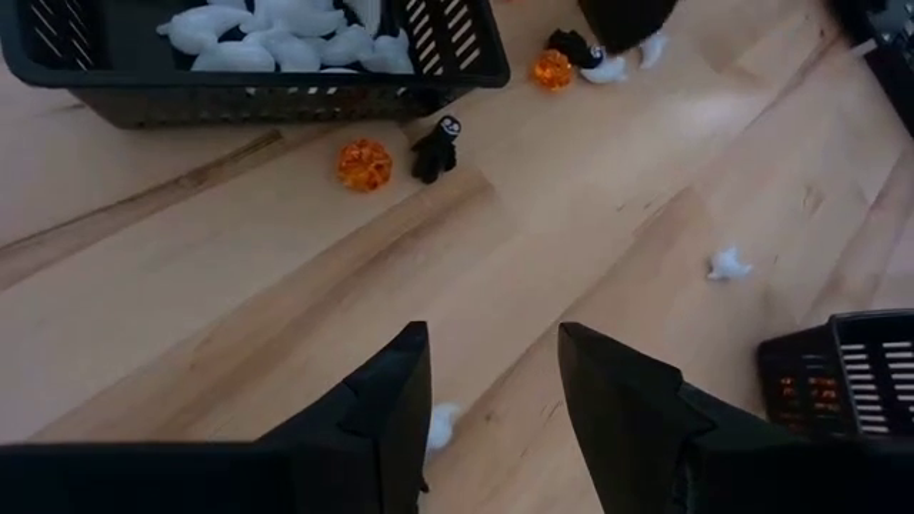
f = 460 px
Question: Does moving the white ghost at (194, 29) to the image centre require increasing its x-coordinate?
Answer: yes

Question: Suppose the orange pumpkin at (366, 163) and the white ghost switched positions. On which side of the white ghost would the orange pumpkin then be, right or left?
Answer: left

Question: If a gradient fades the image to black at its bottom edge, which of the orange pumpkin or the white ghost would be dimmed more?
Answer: the orange pumpkin

